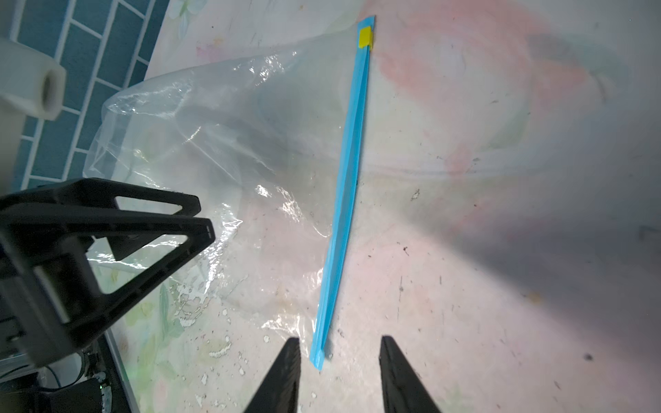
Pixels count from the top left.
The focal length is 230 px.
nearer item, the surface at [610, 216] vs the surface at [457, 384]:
surface at [610, 216]
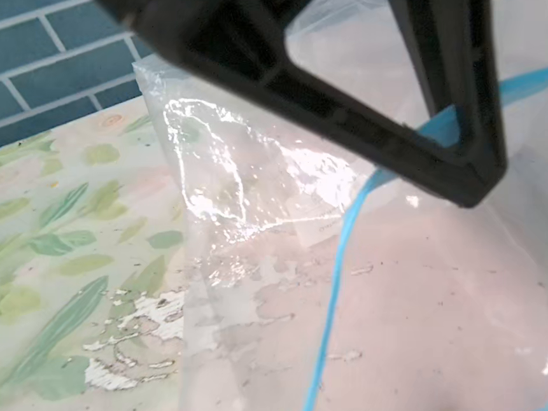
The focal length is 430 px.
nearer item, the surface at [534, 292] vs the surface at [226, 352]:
surface at [534, 292]
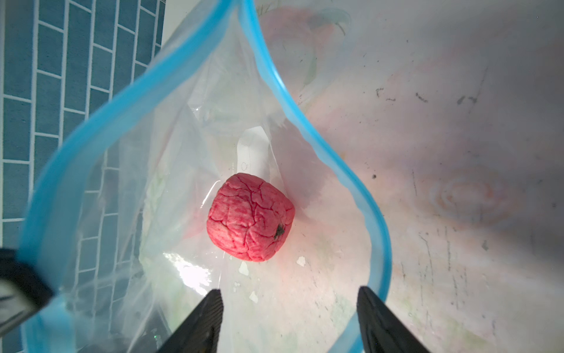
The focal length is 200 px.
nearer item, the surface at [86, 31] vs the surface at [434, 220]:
surface at [434, 220]
